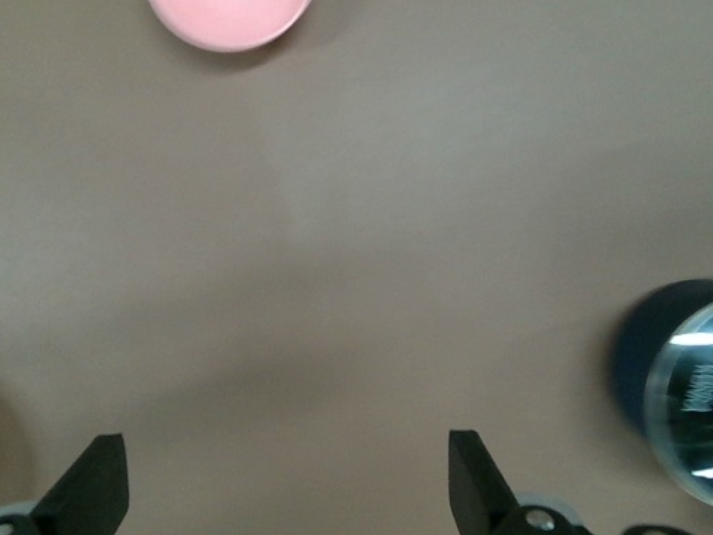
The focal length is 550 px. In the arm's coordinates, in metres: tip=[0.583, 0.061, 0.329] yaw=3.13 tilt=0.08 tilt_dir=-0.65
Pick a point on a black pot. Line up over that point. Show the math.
Black pot: at (705, 382)
Where the gripper would land: (332, 283)
Error right in the image ≈ 0.274 m
Error up in the image ≈ -0.063 m
Image right, in the arm's axes = (cos(yaw), sin(yaw)) = (cos(3.13), sin(3.13)) = (-1.000, 0.012)
Image up, in the arm's axes = (-sin(yaw), cos(yaw)) = (-0.012, -1.000)
Move = error right × image right + error up × image up = 0.274 × (-1.000, 0.012) + (-0.063) × (-0.012, -1.000) = (-0.273, 0.066) m
New position = tip + move = (0.583, 0.061) + (-0.273, 0.066) = (0.310, 0.127) m
Length of the move = √((-0.273)² + 0.066²) = 0.281 m
Lined up already (within 0.02 m)? 0.281 ≥ 0.02, so no
